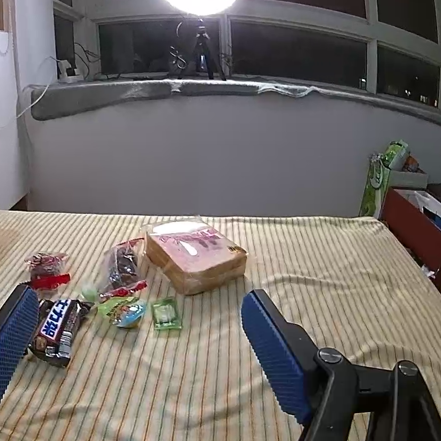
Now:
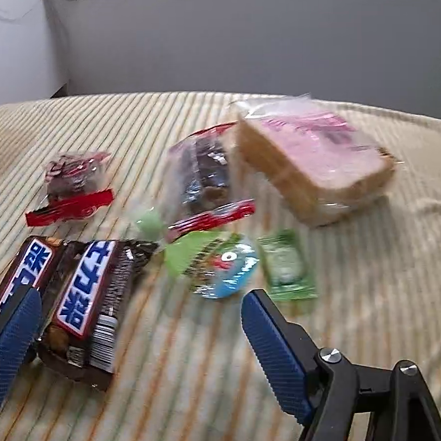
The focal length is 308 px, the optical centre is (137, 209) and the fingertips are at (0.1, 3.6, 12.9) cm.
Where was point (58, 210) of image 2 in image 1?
[37, 284]
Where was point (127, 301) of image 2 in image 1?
[77, 328]
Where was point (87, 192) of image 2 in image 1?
[55, 274]
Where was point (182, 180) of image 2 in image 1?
[109, 270]
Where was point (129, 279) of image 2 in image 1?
[78, 319]
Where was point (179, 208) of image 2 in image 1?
[107, 286]
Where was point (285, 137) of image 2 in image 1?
[170, 245]
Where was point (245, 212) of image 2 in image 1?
[142, 286]
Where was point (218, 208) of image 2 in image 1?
[127, 285]
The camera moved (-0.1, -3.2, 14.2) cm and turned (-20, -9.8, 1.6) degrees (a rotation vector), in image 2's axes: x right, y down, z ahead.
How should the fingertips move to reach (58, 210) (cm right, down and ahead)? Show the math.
Match in image 1: (37, 284)
Lens distortion: too large to triangulate
Estimated depth ≈ 18.0 cm
Right of the camera = (x - centre x) · depth / focal length = (58 - 137) · 18.0 / 308 = -4.6 cm
Down from the camera = (y - centre y) · depth / focal length = (210 - 209) · 18.0 / 308 = 0.1 cm
From the fingertips = (right, down, depth) - fingertips = (-4.6, 0.1, 18.0) - (0.1, 3.6, 12.9) = (-4.7, -3.5, 5.1) cm
Between the fingers? no
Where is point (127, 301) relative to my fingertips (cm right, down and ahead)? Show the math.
Match in image 1: (77, 328)
Lens distortion: too large to triangulate
Estimated depth ≈ 14.2 cm
Right of the camera ≈ -0.5 cm
Down from the camera ≈ 4.4 cm
From the fingertips = (right, down, depth) - fingertips = (-0.5, 4.4, 14.2) - (0.1, 3.6, 12.9) = (-0.6, 0.8, 1.3) cm
Between the fingers? maybe
